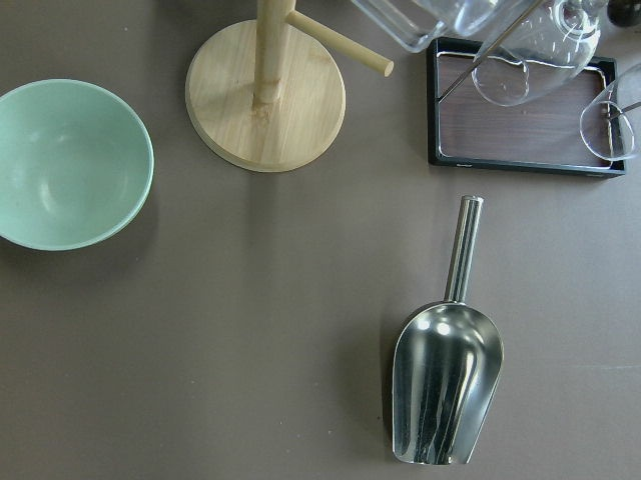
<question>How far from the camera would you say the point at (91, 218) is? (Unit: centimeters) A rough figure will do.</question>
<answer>It's 38 centimeters away.</answer>
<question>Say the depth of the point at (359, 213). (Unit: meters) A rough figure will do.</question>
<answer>It's 0.44 meters away.</answer>
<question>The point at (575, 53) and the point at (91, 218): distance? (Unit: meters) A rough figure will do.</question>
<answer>Best guess: 0.41 meters.</answer>
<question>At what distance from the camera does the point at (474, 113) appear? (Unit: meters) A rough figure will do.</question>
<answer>It's roughly 0.47 meters from the lens.</answer>
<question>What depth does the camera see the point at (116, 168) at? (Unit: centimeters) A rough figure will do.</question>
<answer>Its depth is about 39 centimeters.</answer>
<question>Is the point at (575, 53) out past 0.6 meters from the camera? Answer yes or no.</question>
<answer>no</answer>
